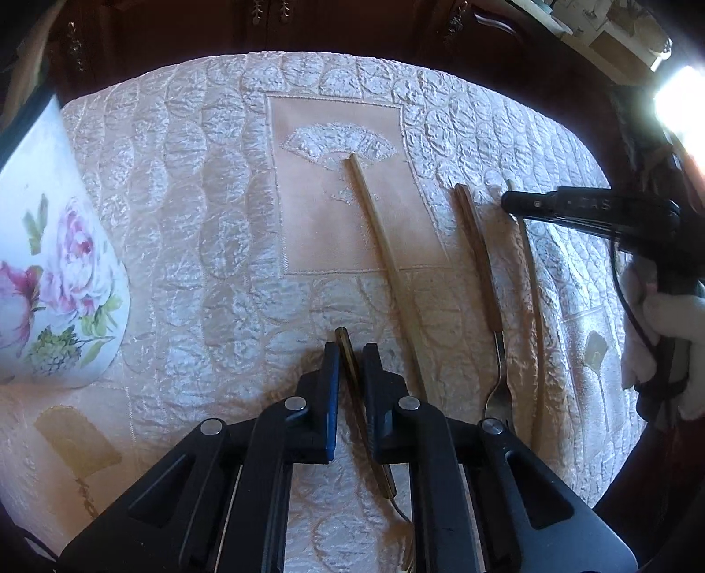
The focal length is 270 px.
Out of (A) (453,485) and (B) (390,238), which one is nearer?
(A) (453,485)

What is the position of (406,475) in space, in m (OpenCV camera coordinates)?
(0.028, 0.091, 0.108)

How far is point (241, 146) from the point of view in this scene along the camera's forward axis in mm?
150

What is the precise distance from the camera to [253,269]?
131mm

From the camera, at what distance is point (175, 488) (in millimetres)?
46

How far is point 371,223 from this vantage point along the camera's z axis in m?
0.155

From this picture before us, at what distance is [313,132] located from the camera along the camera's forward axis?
0.535 ft

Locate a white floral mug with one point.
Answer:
(57, 282)

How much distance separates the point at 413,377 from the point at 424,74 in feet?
0.774

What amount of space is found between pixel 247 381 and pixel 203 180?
0.121 meters

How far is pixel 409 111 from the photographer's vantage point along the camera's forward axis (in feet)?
0.577

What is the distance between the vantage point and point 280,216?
0.145 metres

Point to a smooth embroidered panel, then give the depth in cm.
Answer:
(317, 194), 15.5 cm

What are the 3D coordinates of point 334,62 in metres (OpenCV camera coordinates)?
(-0.011, -0.171, 0.153)

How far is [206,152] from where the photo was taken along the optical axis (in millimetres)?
143

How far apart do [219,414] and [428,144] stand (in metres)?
0.223

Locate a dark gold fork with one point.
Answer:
(358,399)

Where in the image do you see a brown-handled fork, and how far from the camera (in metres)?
(480, 269), 0.165 metres

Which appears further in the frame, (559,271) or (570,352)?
(559,271)

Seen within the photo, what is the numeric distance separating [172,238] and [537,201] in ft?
0.770

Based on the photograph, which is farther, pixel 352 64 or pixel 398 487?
pixel 352 64

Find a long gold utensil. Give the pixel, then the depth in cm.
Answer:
(388,260), 14.9 cm
